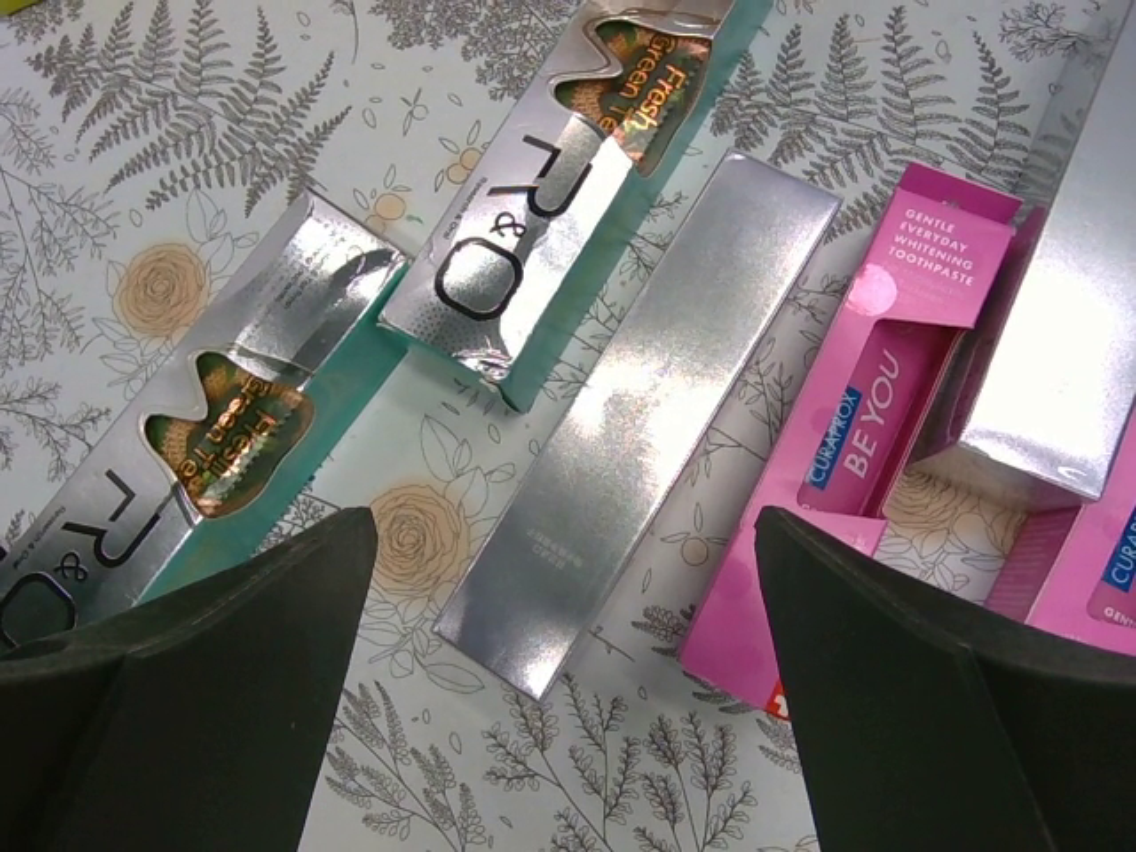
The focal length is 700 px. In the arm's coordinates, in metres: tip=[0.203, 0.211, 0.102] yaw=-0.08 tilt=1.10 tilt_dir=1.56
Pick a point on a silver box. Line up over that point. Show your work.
Silver box: pixel (538, 584)
Going straight down, the gripper lands at: (586, 538)
Error right in the image ≈ -0.014 m
Error up in the image ≈ -0.012 m
Image right, in the arm's axes = (cos(yaw), sin(yaw)) = (cos(-0.08), sin(-0.08)) = (0.997, -0.080)
Image up, in the arm's axes = (-sin(yaw), cos(yaw)) = (0.080, 0.997)
Move = error right × image right + error up × image up = -0.014 × (0.997, -0.080) + (-0.012) × (0.080, 0.997) = (-0.015, -0.011) m
Target = tip + move = (0.203, 0.211) + (-0.015, -0.011) = (0.188, 0.200) m
Distance to move = √((-0.015)² + (-0.011)²) = 0.019 m
Lined up to begin with (within 0.02 m)? 0.019 < 0.02, so yes
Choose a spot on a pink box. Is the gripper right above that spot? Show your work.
Pink box: pixel (916, 293)
Going straight down, the gripper lands at: (586, 538)
Error right in the image ≈ 0.097 m
Error up in the image ≈ 0.071 m
Image right, in the arm's axes = (cos(yaw), sin(yaw)) = (cos(-0.08), sin(-0.08)) = (0.997, -0.080)
Image up, in the arm's axes = (-sin(yaw), cos(yaw)) = (0.080, 0.997)
Move = error right × image right + error up × image up = 0.097 × (0.997, -0.080) + 0.071 × (0.080, 0.997) = (0.102, 0.063) m
Target = tip + move = (0.203, 0.211) + (0.102, 0.063) = (0.305, 0.274) m
Distance to move = √(0.102² + 0.063²) = 0.120 m
Lined up (within 0.02 m)? 0.120 ≥ 0.02, so no
